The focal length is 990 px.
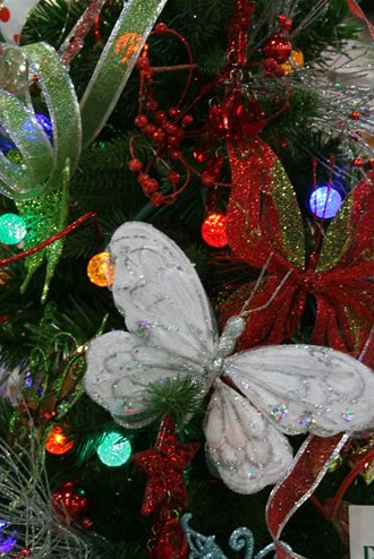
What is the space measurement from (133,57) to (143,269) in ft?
0.51

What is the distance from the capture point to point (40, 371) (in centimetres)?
67

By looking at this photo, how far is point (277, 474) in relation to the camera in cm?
58

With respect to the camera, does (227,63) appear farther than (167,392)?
Yes

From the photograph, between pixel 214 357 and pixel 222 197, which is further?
pixel 222 197

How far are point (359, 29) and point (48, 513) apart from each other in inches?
17.5

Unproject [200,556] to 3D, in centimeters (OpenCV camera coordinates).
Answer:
(1, 17, 61)

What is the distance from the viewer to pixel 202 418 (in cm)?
64

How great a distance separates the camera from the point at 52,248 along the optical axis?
68 cm

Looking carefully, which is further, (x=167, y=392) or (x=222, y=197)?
(x=222, y=197)

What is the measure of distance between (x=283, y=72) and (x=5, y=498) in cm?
36

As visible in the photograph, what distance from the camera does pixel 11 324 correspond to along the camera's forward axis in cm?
73

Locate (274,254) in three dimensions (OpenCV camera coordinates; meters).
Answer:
(0.06, -0.02, 0.66)

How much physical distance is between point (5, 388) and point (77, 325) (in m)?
0.15

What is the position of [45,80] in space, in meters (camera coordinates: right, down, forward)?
(-0.09, -0.13, 0.66)

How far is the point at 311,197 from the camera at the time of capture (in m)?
0.72

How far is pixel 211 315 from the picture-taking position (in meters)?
0.62

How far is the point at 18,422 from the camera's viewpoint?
69cm

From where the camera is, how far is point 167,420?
1.94 feet

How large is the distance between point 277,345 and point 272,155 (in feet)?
0.46

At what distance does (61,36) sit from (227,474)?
14.4 inches
